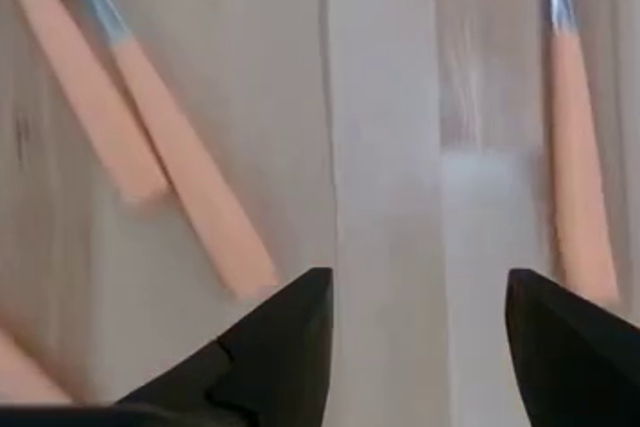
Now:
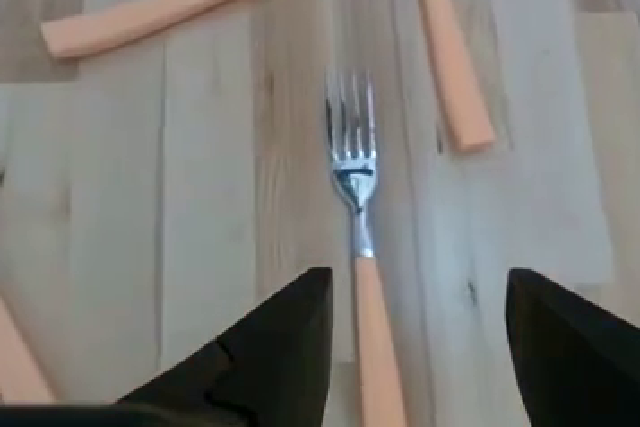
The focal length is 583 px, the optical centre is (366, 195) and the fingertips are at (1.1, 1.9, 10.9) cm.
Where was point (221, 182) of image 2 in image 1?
out of view
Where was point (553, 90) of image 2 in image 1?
out of view
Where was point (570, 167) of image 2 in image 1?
out of view
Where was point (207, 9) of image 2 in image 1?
out of view
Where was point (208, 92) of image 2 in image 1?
out of view
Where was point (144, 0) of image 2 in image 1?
out of view
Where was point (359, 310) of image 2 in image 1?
[553, 93]
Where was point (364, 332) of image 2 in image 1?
[560, 119]
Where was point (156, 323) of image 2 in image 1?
[326, 100]
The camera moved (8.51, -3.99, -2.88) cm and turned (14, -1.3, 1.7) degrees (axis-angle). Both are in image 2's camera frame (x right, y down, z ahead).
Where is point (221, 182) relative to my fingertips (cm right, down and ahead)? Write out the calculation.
Match in image 1: out of view, so can't triangulate
Estimated depth ≈ 28.3 cm
Right of the camera = (x - centre x) · depth / focal length = (221 - 366) · 28.3 / 583 = -7.0 cm
Down from the camera = (y - centre y) · depth / focal length = (182 - 195) · 28.3 / 583 = -0.6 cm
From the fingertips = (right, down, depth) - fingertips = (-7.0, -0.6, 28.3) - (1.1, 1.9, 10.9) = (-8.1, -2.5, 17.4) cm
If I closed now, would that point be between the fingertips? no
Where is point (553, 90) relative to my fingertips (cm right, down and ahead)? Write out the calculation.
Match in image 1: out of view, so can't triangulate
Estimated depth ≈ 30.7 cm
Right of the camera = (x - centre x) · depth / focal length = (553 - 366) · 30.7 / 583 = 9.8 cm
Down from the camera = (y - centre y) · depth / focal length = (90 - 195) · 30.7 / 583 = -5.5 cm
From the fingertips = (right, down, depth) - fingertips = (9.8, -5.5, 30.7) - (1.1, 1.9, 10.9) = (8.7, -7.4, 19.8) cm
If I closed now, would that point be between the fingertips? no
